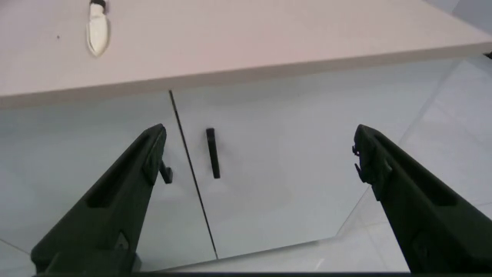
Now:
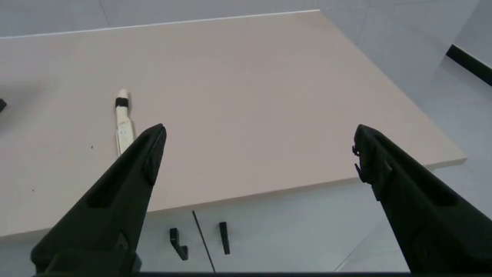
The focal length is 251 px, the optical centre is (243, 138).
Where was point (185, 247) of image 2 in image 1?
[169, 169]
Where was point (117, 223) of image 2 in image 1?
on the gripper
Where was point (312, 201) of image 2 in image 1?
[316, 96]
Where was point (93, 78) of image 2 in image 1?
out of view
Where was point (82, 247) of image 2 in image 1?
on the gripper
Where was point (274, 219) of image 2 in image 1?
[272, 127]
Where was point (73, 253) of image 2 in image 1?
on the gripper
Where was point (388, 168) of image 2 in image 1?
on the gripper
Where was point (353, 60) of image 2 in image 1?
out of view
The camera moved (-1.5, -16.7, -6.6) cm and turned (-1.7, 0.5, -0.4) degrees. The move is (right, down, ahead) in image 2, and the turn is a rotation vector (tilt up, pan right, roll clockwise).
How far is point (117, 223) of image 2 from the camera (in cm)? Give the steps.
Same point in image 1: it moves with the camera, so can't triangulate
Depth by eye ~ 7.4 cm
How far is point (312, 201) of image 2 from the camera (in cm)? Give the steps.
Same point in image 1: (316, 96)
Lens distortion: small
Without the rotation = (316, 96) rotated by (1.7, -0.5, 0.4) degrees = (314, 89)
Shift in y = 89 - 201 = -112 px
Pixels from centre = 89 - 138 = -49 px
Depth = (focal length * move down - pixels from centre * move ahead) / shift = (251 * (-16.7) - (-49) * (-6.6)) / (-112) = (-4191.7 - 323.4) / (-112) = -4515.1 / (-112) = 40.3 cm
